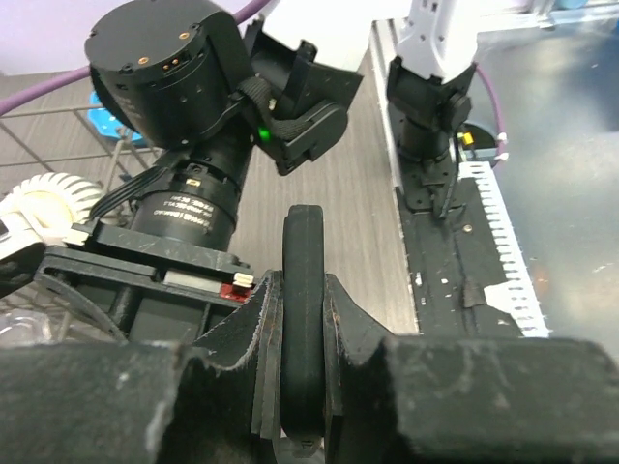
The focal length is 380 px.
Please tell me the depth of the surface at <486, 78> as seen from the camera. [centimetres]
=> From where the picture was taken, the surface at <486, 78> is about 56.8 cm away.
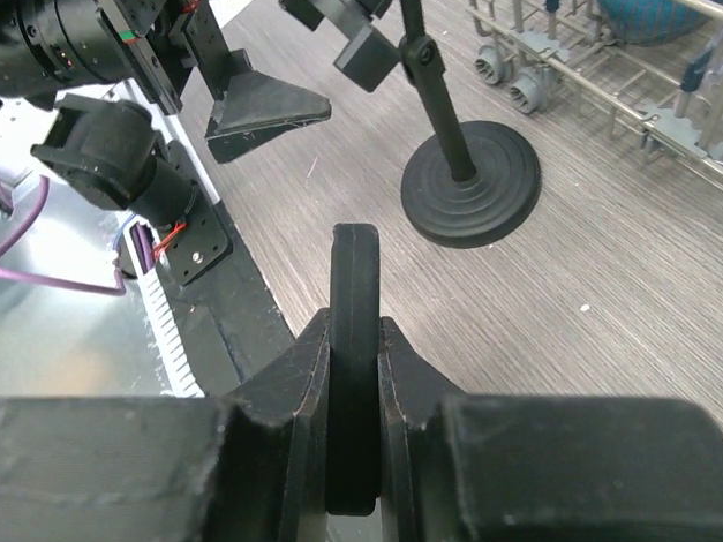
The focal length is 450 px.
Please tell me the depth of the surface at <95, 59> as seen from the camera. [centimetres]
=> From where the picture was taken, the surface at <95, 59> is about 24.8 cm away.
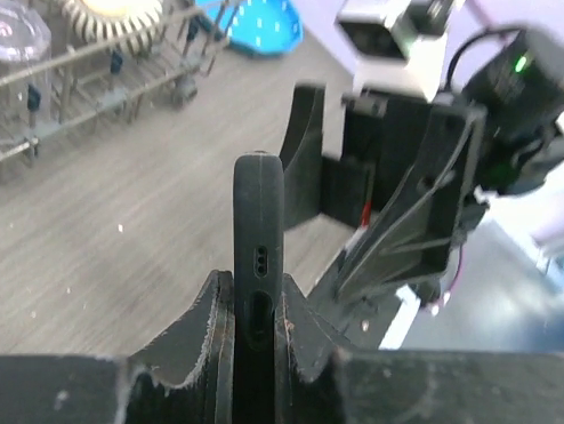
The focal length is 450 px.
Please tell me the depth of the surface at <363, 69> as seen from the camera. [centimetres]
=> From where the picture was taken, the surface at <363, 69> is about 30.0 cm away.
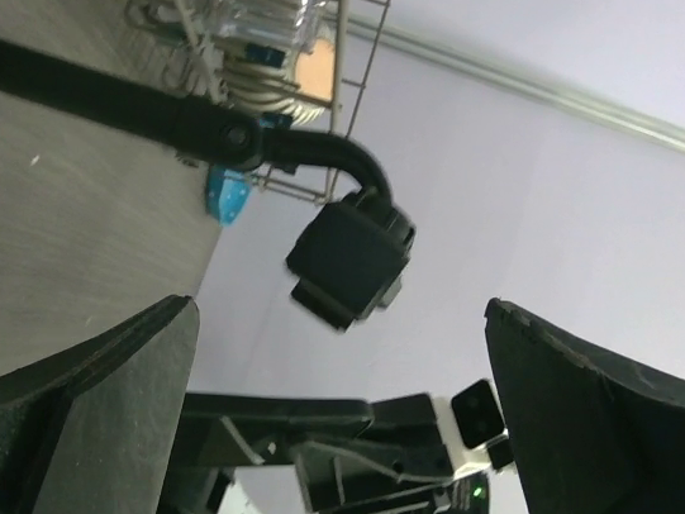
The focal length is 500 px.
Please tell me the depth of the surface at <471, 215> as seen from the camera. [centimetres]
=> From where the picture was taken, the surface at <471, 215> is about 89.1 cm away.
